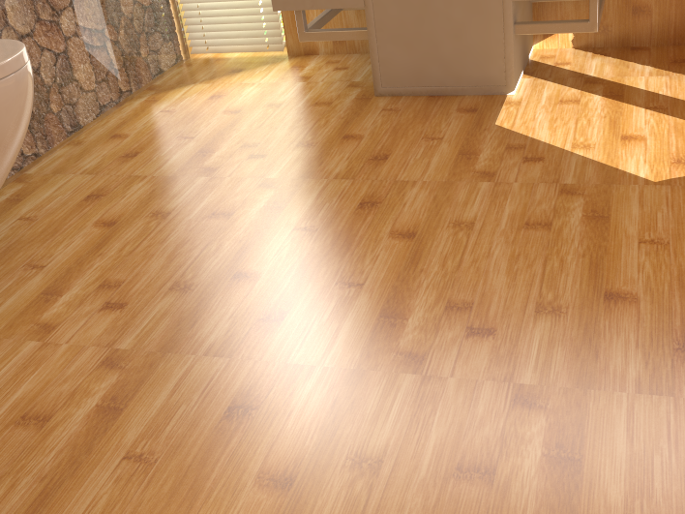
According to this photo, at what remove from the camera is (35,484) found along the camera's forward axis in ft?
4.81

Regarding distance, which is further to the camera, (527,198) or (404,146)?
(404,146)

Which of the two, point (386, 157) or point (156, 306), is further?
point (386, 157)

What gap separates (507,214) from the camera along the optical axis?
82.3 inches

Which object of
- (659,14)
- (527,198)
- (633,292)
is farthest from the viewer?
(659,14)

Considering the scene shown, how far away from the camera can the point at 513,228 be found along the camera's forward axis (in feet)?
6.64

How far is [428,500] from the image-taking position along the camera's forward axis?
131 centimetres

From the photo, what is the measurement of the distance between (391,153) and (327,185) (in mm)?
255

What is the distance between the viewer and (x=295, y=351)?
1.70 metres

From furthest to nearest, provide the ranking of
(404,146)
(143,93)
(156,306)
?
(143,93), (404,146), (156,306)

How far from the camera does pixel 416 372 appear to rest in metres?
1.59

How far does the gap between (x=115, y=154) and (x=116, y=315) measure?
1.02m

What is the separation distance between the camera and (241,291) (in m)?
1.93

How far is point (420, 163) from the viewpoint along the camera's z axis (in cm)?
243

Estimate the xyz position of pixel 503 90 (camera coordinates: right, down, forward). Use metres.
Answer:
(0.53, -0.55, 2.82)

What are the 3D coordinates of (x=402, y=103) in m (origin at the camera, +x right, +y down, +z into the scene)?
(0.20, -0.52, 2.88)

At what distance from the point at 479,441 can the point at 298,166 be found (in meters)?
1.30

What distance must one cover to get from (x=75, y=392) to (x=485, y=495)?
32.8 inches

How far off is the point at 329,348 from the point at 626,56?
6.21 ft

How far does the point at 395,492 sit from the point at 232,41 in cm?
265

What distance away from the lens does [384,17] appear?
282 cm

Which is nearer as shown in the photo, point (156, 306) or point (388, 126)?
point (156, 306)

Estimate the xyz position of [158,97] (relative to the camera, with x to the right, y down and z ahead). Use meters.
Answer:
(-0.69, -0.60, 3.27)
